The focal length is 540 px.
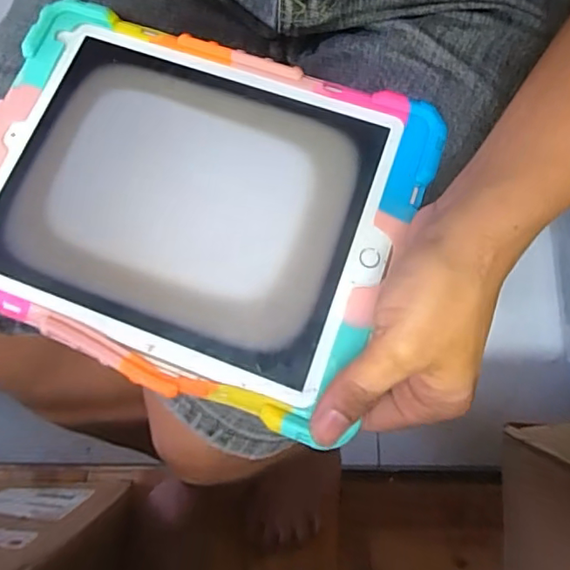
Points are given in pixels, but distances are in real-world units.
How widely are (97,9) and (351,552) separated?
0.65m

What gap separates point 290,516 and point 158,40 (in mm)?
551

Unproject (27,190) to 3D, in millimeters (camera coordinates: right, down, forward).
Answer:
(-146, -56, 310)

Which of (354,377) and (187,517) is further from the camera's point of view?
(187,517)

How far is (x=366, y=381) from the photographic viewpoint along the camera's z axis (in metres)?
0.25

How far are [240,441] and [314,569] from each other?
47.1cm

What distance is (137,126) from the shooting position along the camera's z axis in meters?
0.31

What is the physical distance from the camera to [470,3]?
30.7 cm

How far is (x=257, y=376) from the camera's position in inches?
11.27

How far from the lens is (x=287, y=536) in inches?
27.08

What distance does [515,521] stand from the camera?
684mm

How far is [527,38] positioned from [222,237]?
0.23 metres

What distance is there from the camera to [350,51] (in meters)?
0.33

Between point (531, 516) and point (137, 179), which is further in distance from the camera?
point (531, 516)

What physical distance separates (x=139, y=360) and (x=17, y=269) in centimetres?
8.7

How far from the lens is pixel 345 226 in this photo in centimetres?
29.2

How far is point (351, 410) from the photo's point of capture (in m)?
0.26

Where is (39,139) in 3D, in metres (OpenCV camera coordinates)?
(-0.144, -0.087, 0.314)

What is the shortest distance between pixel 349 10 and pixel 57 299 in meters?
0.24

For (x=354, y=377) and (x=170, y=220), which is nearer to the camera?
(x=354, y=377)

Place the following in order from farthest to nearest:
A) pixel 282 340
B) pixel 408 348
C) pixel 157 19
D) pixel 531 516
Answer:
1. pixel 531 516
2. pixel 157 19
3. pixel 282 340
4. pixel 408 348

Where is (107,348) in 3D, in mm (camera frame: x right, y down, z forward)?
(-89, 29, 292)

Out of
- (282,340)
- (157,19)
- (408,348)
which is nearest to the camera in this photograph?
(408,348)
